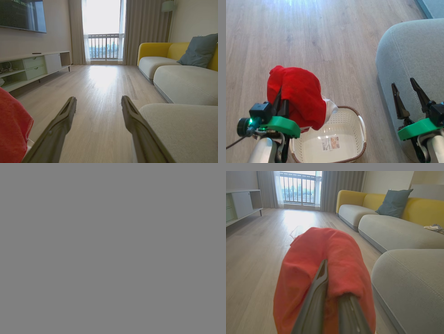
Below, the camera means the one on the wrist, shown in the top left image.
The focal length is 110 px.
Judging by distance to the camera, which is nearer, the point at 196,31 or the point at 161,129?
the point at 161,129

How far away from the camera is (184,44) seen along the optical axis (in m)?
2.042

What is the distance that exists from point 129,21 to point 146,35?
0.660 meters

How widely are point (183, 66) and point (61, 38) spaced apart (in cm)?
282.7

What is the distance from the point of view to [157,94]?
1505mm

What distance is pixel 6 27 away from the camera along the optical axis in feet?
4.283

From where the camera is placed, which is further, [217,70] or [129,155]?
[217,70]

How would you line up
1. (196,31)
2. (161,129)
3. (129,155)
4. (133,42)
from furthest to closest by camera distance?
1. (133,42)
2. (196,31)
3. (129,155)
4. (161,129)

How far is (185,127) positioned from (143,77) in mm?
1939

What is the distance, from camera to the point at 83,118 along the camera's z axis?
3.241ft

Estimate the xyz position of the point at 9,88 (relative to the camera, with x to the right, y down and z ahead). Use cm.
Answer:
(-111.5, 8.4, 114.9)

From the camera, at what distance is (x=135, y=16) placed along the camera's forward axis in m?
3.347

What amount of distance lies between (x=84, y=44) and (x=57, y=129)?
381.4 centimetres

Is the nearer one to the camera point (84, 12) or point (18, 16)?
point (18, 16)

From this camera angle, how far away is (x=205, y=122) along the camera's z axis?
0.395m

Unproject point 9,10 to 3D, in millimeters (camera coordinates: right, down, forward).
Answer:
(-1307, -946, 1324)

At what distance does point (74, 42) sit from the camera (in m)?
3.583

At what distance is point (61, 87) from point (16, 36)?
1029 millimetres

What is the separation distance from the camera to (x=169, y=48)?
258.6cm

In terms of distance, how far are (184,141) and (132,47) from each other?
3.521m

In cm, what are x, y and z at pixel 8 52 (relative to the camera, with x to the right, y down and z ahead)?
(-139.6, -41.1, 141.7)

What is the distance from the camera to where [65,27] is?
3.123 m

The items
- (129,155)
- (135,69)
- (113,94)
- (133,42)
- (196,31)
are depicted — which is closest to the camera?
(129,155)
